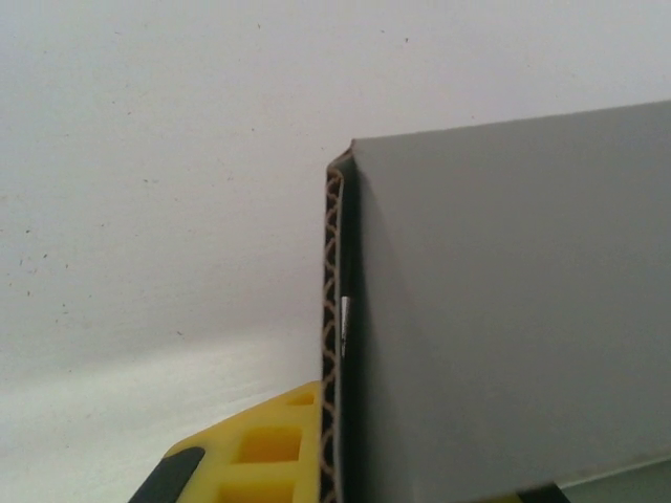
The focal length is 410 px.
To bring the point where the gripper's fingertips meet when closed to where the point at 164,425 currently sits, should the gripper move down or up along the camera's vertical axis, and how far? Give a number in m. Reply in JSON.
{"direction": "down", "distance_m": 0.024}

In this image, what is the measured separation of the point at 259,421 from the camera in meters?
0.07

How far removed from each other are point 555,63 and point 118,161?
0.20 m

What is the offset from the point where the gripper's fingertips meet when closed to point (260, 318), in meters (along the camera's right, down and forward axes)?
(-0.028, -0.010, 0.056)

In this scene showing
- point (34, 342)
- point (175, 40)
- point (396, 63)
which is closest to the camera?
point (34, 342)

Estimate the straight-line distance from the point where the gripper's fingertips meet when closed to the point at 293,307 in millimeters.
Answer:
63

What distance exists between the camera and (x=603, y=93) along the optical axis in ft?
0.69

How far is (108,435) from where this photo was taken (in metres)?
0.13

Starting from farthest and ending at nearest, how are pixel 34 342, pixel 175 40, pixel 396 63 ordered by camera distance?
pixel 396 63 → pixel 175 40 → pixel 34 342

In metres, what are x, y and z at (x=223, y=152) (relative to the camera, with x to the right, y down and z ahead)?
(-0.040, -0.037, 0.152)

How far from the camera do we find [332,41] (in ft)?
0.56

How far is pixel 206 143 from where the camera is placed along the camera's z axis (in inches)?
5.92

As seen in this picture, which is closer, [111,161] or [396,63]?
[111,161]

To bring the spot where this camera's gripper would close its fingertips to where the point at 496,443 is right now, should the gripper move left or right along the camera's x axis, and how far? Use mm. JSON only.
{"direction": "right", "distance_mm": 23}

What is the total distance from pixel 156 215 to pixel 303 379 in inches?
3.11

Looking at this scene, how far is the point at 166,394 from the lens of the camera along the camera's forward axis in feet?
0.45

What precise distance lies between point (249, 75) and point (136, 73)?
1.57 inches

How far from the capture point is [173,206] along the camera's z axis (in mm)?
145

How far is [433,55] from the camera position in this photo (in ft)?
0.60

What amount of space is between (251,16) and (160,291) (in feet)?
0.37

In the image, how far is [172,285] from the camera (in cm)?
14.2

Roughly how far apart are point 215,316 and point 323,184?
0.06 meters

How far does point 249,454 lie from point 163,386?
0.08m

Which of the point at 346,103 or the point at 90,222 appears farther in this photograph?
the point at 346,103

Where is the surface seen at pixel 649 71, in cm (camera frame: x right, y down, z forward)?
(17.1, -9.7, 22.0)

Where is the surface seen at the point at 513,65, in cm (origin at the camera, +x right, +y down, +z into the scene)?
(8.6, -8.9, 19.5)

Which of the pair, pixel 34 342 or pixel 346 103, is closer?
pixel 34 342
